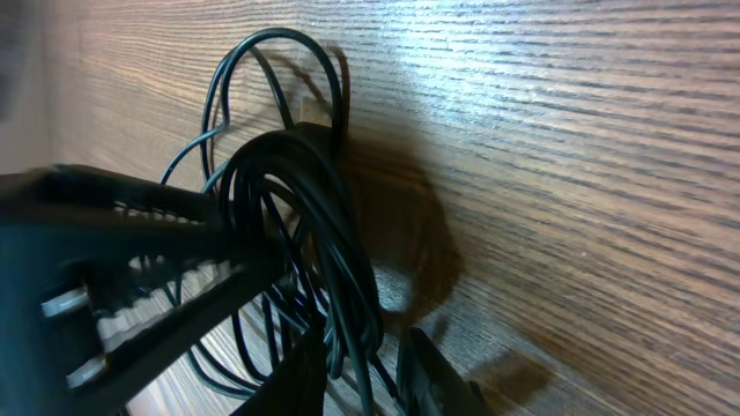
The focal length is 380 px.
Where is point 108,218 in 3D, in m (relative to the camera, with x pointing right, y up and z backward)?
(-0.071, -0.003, -0.102)

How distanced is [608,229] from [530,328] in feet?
0.106

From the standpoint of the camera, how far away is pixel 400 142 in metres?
0.121

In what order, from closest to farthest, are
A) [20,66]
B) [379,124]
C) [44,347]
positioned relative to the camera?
1. [44,347]
2. [379,124]
3. [20,66]

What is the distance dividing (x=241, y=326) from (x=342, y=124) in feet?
0.428

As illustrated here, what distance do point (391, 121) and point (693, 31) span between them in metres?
0.075

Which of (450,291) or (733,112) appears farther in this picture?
(450,291)

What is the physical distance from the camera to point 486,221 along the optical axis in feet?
0.339

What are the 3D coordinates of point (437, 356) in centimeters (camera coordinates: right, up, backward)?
(1.4, -3.0, -7.5)

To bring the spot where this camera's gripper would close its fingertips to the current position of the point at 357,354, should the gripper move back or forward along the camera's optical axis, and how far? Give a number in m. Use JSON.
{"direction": "forward", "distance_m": 0.020}

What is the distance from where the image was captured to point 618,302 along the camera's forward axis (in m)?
0.083

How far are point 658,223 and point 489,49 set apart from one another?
57mm

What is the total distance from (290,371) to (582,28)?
0.312 feet

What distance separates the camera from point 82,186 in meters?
0.135

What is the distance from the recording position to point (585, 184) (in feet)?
0.282

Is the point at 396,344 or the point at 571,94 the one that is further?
the point at 396,344

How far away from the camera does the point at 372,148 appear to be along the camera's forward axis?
0.425 feet

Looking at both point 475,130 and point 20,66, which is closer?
point 475,130

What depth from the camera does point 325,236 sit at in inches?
4.43

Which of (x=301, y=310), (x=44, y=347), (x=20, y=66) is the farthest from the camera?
(x=20, y=66)

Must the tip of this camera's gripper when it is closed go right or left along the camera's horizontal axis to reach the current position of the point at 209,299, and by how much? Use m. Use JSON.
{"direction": "left", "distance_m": 0.051}

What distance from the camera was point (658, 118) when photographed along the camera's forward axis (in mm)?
76

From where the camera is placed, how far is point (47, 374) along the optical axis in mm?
95

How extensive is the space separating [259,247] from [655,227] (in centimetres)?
11.4

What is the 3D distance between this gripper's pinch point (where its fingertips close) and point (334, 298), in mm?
22

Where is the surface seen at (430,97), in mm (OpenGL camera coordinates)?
(19, 33, -112)

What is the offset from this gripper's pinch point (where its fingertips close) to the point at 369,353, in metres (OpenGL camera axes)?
(0.001, -0.013, -0.028)
